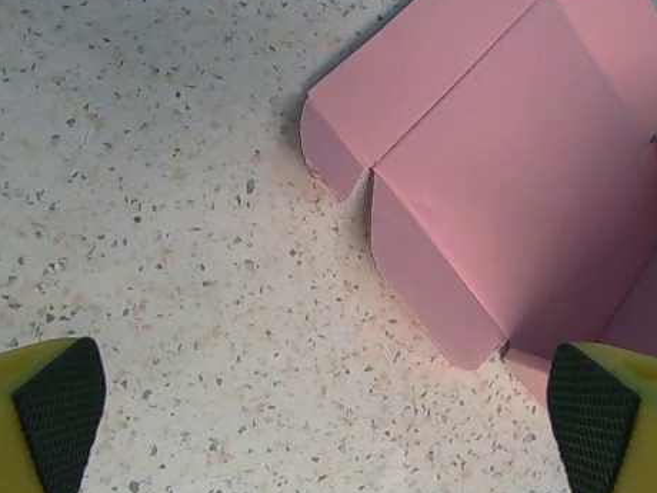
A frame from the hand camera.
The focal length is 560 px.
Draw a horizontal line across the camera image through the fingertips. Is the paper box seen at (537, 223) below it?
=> no
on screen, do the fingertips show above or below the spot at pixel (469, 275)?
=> below
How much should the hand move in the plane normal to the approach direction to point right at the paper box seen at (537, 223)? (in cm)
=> right by 9.9, then down by 6.9
